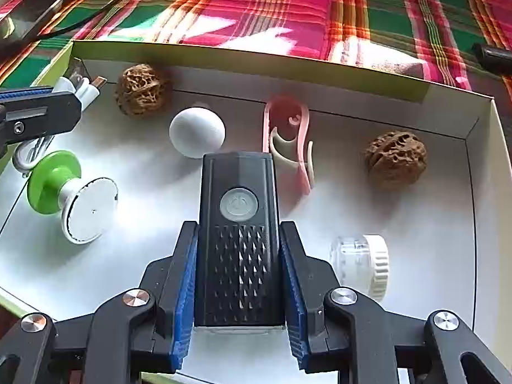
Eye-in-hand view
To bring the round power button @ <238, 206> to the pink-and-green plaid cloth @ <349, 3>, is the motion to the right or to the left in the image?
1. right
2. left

1

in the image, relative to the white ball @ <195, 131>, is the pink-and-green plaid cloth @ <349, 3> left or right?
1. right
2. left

1

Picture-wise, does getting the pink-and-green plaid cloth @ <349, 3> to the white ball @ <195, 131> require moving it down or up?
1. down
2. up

1

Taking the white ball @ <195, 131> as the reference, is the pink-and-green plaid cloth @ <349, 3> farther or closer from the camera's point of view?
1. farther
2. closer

1

